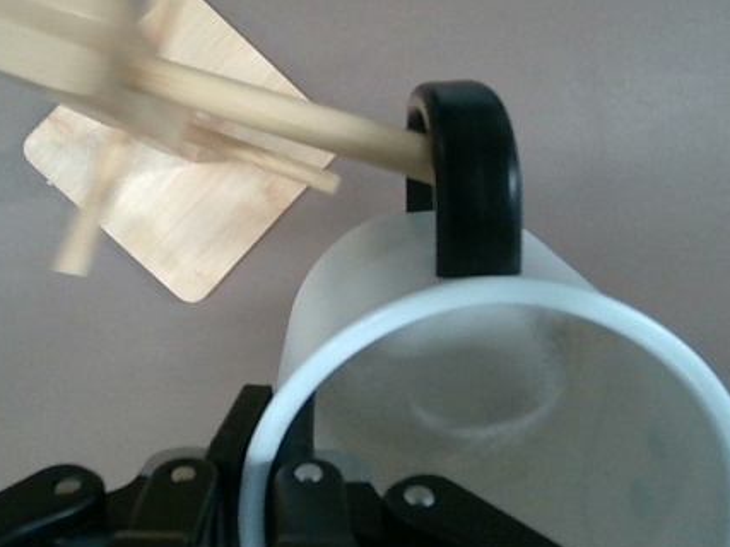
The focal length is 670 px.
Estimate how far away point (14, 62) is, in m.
0.132
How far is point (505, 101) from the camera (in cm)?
48.9
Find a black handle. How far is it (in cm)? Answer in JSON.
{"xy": [474, 197], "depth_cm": 11.8}
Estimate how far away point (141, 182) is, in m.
0.453
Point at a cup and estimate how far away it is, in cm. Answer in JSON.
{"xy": [529, 388], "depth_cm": 19.4}
